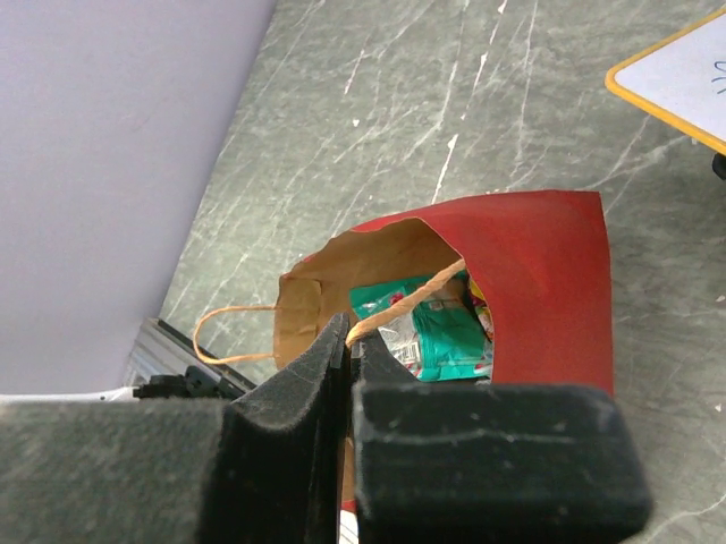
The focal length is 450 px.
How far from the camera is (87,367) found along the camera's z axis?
32.60 inches

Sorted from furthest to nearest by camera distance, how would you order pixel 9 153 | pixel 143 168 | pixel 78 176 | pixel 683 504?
pixel 143 168
pixel 78 176
pixel 9 153
pixel 683 504

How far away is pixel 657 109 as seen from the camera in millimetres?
327

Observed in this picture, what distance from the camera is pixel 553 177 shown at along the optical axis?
0.50 meters

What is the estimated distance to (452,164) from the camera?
0.57m

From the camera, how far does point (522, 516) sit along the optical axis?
3.4 cm

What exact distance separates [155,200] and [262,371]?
40.7 cm

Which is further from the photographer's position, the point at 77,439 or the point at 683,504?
the point at 683,504

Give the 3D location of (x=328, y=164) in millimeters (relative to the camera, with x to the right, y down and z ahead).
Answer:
(-68, -163, 701)

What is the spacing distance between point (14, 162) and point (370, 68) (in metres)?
0.56

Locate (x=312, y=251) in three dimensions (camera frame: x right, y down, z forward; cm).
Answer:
(-8.9, -2.7, 67.7)

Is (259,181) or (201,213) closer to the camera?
(259,181)

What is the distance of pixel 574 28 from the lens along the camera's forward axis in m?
0.52

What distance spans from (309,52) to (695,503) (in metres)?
0.81

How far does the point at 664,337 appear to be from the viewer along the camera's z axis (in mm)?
408

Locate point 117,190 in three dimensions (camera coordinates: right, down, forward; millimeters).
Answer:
(-449, -138, 782)

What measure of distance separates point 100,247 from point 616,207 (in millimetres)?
807

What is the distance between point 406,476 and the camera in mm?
35

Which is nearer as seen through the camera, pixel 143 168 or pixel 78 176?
pixel 78 176

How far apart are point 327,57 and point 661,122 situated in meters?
0.53

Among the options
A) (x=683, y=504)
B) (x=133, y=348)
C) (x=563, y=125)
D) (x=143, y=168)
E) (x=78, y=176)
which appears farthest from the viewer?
(x=133, y=348)

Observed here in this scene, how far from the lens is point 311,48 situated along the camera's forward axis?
2.599ft

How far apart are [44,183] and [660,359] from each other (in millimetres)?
864
